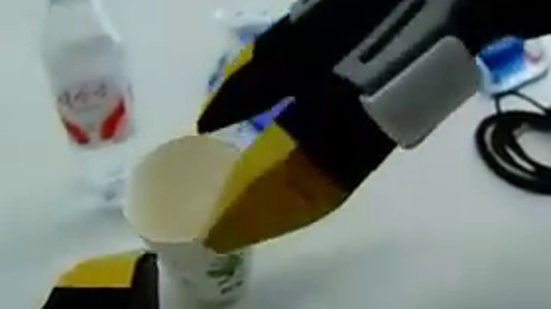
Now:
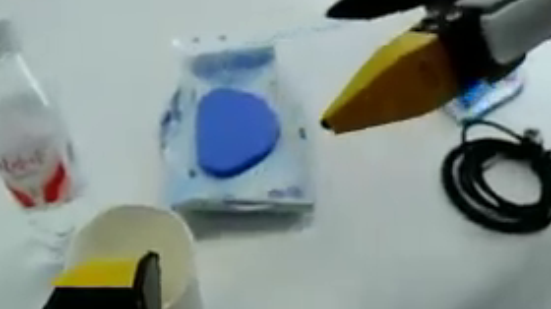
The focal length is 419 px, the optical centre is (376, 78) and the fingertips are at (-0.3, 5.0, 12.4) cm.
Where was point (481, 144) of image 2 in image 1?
[510, 115]
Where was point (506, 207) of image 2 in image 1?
[537, 170]
